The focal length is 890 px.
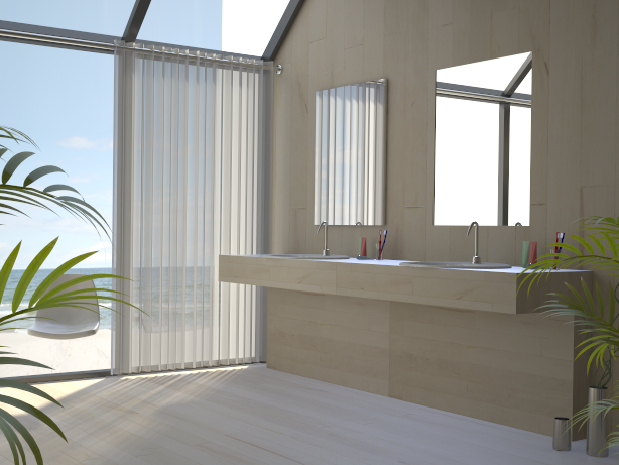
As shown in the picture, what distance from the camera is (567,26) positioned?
4377 mm

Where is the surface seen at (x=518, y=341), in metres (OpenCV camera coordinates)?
(1.01, 0.53, 4.42)

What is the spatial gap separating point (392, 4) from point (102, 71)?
11.2 meters

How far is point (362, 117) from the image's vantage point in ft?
18.0

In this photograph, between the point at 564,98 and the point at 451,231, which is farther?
the point at 451,231

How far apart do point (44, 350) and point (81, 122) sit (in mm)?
4048

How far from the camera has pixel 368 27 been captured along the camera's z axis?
5490mm

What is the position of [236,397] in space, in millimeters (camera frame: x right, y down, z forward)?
(-411, 927, 4984)

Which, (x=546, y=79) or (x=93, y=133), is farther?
(x=93, y=133)

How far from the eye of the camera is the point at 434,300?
4.31 metres

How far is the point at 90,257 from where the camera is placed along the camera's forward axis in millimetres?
15533

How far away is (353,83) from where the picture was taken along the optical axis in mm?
5597

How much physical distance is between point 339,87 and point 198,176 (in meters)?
1.08

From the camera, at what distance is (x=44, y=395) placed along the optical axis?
1293 mm

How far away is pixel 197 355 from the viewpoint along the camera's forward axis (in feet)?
19.1

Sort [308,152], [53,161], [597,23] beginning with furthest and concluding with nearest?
[53,161], [308,152], [597,23]

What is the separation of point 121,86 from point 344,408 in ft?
7.80

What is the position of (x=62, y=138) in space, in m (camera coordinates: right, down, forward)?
(-4.33, -1.64, 15.33)

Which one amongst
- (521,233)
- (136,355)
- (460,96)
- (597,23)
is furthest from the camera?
(136,355)

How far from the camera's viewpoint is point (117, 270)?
547 cm

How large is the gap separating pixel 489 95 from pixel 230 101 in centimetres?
190

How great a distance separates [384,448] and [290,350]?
6.52ft
